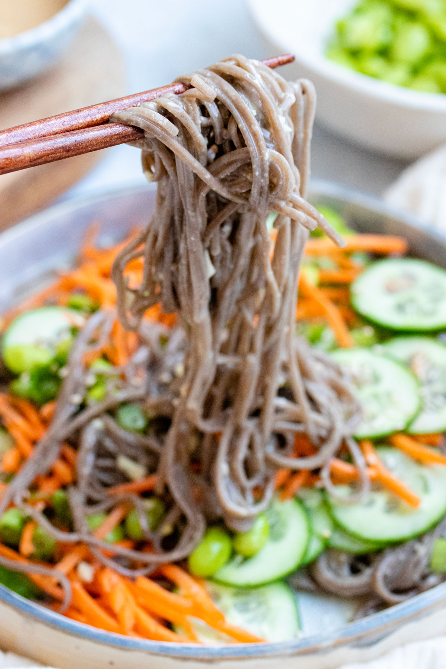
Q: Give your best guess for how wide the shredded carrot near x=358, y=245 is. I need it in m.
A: 0.006 m.
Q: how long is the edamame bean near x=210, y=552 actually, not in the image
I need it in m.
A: 0.017 m.
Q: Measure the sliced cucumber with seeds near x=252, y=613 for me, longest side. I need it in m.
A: 0.038 m.
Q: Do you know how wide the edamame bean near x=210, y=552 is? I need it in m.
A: 0.010 m.
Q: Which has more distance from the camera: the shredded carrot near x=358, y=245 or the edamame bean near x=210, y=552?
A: The shredded carrot.
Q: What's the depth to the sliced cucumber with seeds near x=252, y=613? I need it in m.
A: 0.296 m.
